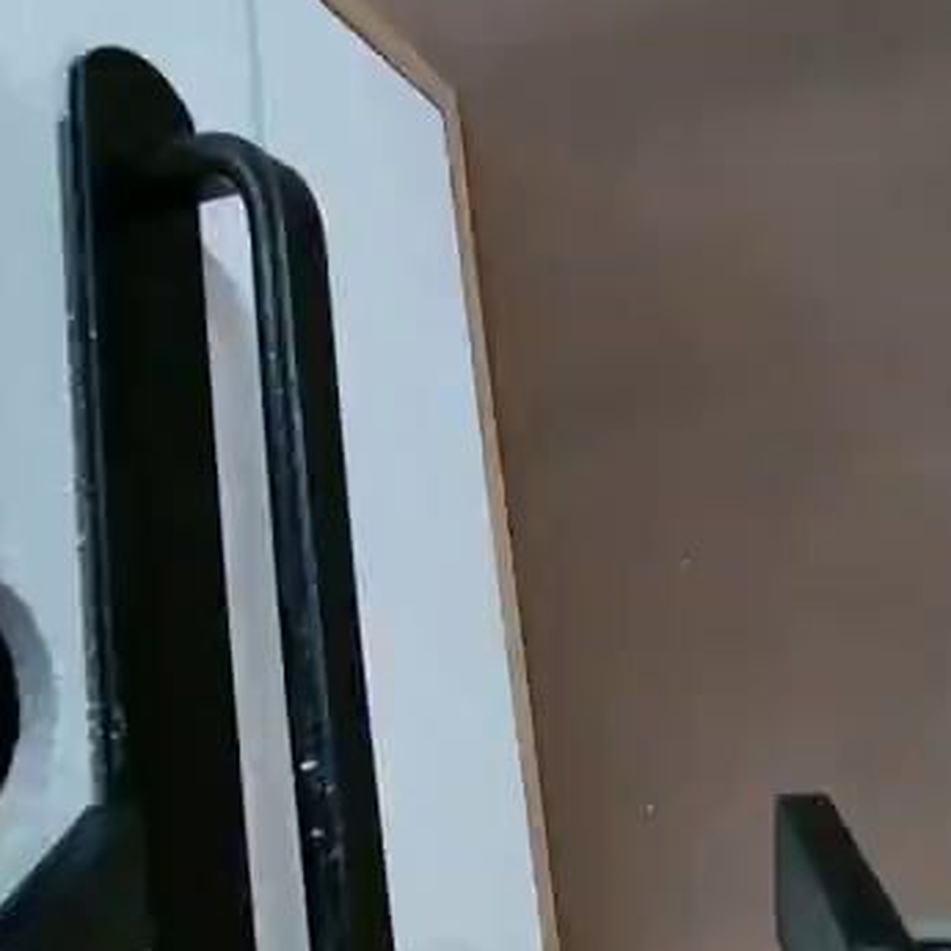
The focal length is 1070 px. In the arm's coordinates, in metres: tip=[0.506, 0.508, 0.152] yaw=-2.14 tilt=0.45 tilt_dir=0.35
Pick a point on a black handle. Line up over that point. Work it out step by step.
Black handle: pixel (144, 166)
Spot straight below the gripper: (695, 707)
Error right in the image ~ -0.055 m
Error up in the image ~ 0.103 m
Image right, in the arm's axes = (cos(yaw), sin(yaw)) = (cos(-2.14), sin(-2.14)) = (-0.539, -0.842)
Image up, in the arm's axes = (-sin(yaw), cos(yaw)) = (0.842, -0.539)
Move = error right * image right + error up * image up = -0.055 * (-0.539, -0.842) + 0.103 * (0.842, -0.539) = (0.116, -0.009) m
Goal = tip + move = (0.506, 0.508) + (0.116, -0.009) = (0.622, 0.499) m
Distance to move = sqrt(0.116**2 + (-0.009)**2) = 0.116 m
Lined up before the move (within 0.02 m)? 0.116 >= 0.02, so no
